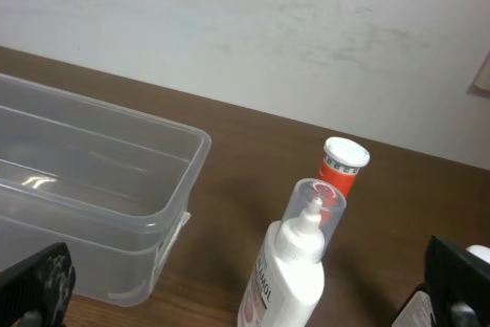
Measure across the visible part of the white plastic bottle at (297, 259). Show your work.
Real size ≈ 3.8 cm
Endpoints: (262, 247), (321, 268)
Size in pixels = sqrt((321 - 262)^2 + (268 - 247)^2) = 63 px
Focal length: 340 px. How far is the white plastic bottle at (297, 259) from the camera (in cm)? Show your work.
Distance = focal length * real size / size in pixels = 340 * 3.8 / 63 = 20.5 cm
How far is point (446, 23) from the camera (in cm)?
52.2
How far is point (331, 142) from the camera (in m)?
0.261
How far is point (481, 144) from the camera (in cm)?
60.6
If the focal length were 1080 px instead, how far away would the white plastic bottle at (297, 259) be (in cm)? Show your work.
Distance = focal length * real size / size in pixels = 1080 * 3.8 / 63 = 65.1 cm
